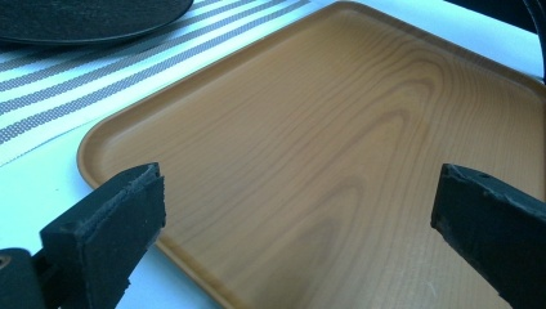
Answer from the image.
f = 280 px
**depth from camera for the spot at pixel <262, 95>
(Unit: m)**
About 0.226 m.

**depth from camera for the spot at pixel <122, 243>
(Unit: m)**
About 0.065 m.

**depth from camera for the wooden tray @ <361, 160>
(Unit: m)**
About 0.200 m.

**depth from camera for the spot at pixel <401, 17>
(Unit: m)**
About 0.393 m.

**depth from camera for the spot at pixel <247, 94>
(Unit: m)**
About 0.225 m.

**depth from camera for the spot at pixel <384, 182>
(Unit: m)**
About 0.190 m.

